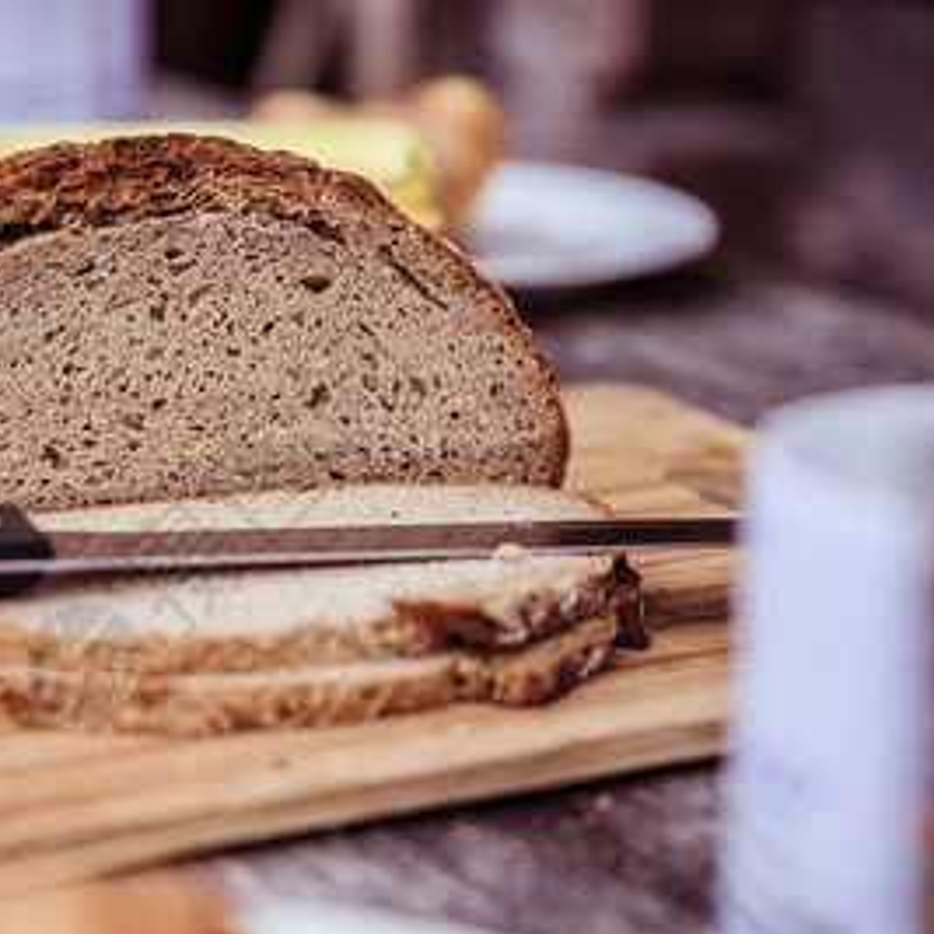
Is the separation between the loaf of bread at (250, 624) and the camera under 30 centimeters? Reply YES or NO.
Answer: NO.
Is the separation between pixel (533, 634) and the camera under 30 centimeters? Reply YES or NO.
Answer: NO.
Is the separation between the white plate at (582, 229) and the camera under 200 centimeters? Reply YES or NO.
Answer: YES.
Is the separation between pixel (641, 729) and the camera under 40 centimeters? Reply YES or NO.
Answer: NO.
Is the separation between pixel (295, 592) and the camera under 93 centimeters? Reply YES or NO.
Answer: YES.
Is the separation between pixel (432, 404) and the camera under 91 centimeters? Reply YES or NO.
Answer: YES.
